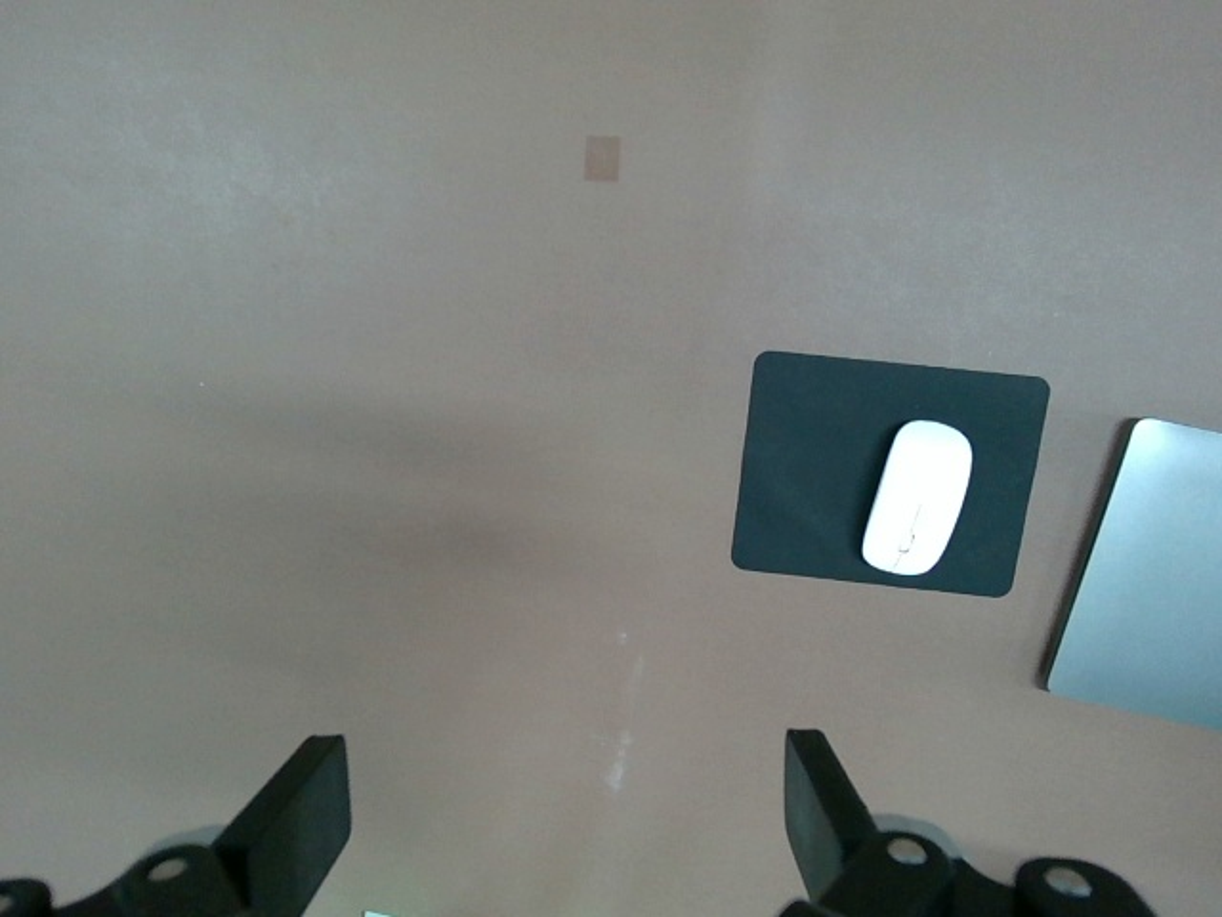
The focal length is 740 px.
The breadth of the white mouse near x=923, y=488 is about 5.7 cm.
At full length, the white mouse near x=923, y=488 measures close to 11.1 cm.
